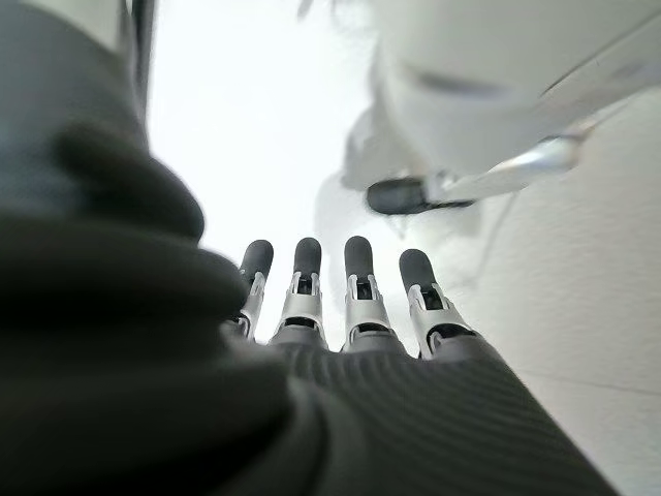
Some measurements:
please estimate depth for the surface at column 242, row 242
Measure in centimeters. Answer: 63.3 centimeters
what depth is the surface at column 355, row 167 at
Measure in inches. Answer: 22.5 inches
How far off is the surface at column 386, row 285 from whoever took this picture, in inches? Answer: 22.8 inches
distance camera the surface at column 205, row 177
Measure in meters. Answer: 0.621 meters
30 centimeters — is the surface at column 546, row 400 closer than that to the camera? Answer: nope
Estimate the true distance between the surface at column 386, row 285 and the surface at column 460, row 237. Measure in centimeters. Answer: 15.2 centimeters
